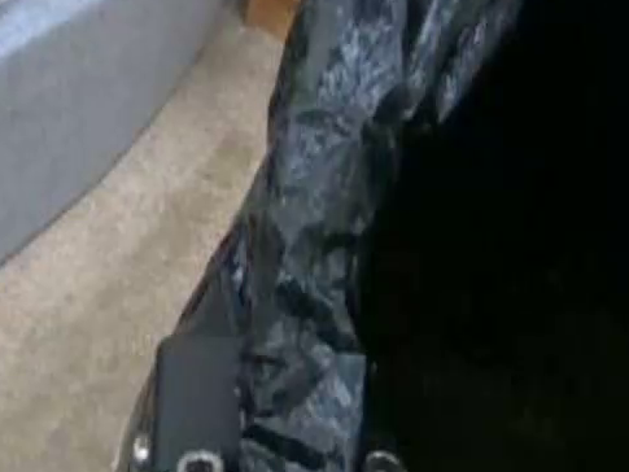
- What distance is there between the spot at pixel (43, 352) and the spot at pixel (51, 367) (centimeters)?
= 1.5
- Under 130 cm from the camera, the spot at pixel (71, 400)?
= Yep
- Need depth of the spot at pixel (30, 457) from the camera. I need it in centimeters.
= 47.8
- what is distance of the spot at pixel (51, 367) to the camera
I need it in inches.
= 20.9
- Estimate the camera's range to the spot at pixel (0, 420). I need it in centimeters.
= 48.8
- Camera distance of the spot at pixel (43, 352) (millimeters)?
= 538
